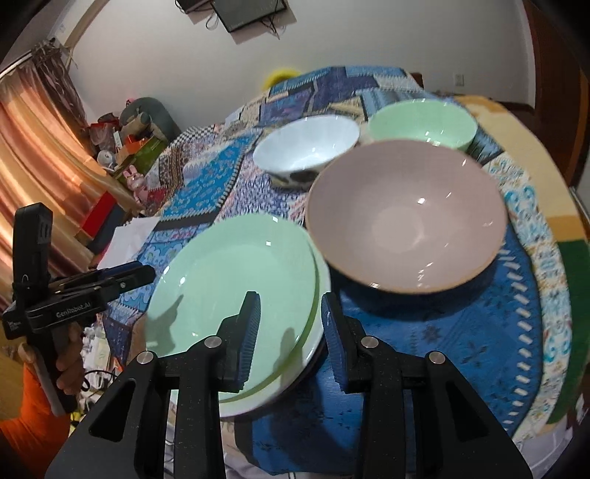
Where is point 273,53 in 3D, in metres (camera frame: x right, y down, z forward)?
(-0.096, -1.217, 1.064)

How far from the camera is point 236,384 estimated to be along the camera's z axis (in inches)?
2.47

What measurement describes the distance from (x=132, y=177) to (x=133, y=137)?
75.3 cm

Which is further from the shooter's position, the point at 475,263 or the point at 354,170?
the point at 354,170

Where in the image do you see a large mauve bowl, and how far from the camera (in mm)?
(406, 217), 187 mm

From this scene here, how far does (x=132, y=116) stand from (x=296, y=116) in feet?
5.28

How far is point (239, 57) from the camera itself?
1090 mm

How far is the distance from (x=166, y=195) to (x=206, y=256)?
0.85 metres

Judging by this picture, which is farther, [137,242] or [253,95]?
[253,95]

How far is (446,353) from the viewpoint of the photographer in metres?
0.11

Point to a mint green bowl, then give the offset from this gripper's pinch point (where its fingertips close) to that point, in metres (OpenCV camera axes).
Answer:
(420, 125), offset (0.185, -0.205, 0.121)

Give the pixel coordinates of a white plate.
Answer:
(320,295)

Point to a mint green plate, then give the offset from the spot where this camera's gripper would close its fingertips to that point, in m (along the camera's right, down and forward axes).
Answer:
(236, 269), offset (-0.052, -0.013, 0.089)

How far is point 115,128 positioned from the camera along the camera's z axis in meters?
1.31

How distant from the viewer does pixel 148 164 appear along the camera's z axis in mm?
1312

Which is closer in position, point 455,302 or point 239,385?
point 239,385

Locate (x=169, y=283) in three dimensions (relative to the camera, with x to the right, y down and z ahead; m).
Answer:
(-0.135, 0.044, 0.233)

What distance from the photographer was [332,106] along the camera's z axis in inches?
18.76

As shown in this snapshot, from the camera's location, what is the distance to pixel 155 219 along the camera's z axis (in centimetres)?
69.3

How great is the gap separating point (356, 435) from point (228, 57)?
1730 mm

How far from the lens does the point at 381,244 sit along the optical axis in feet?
0.60
